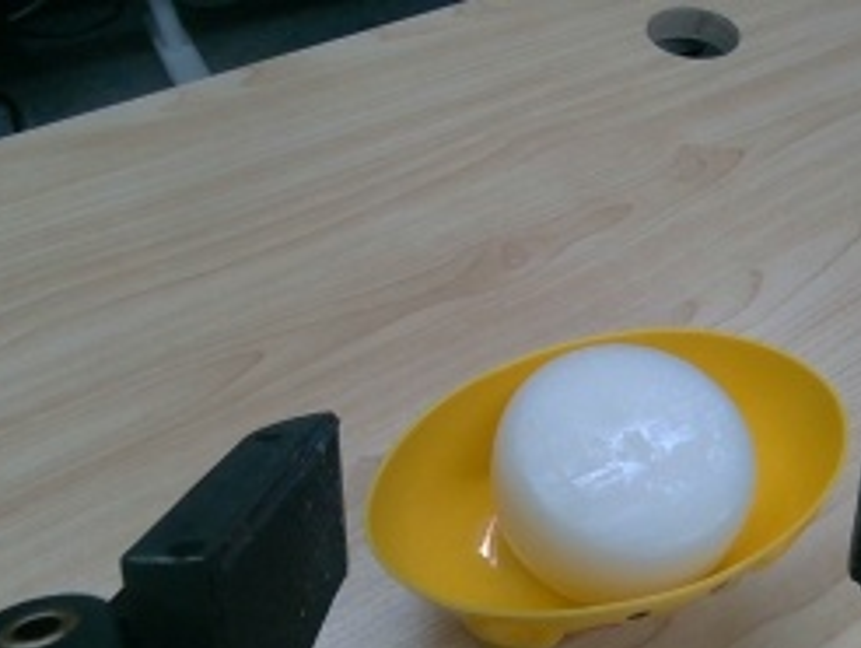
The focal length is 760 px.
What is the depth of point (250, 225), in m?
0.312
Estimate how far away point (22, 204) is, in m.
0.314
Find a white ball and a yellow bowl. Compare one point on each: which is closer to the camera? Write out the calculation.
White ball: pixel (624, 464), depth ≈ 17.9 cm
Yellow bowl: pixel (789, 411), depth ≈ 21.1 cm
Compare the depths: 17.9 < 21.1
Closer to the camera: white ball
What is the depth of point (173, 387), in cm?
26.6
